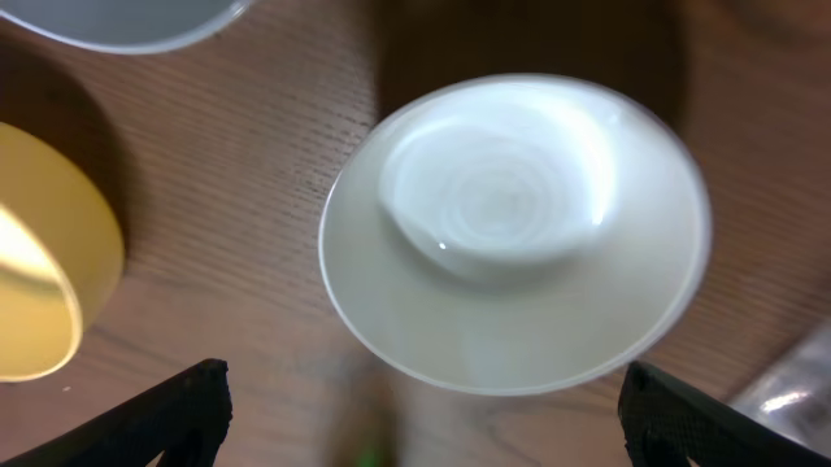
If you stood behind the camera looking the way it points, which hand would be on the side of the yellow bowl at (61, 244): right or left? Left
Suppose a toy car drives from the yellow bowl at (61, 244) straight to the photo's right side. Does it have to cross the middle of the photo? Yes
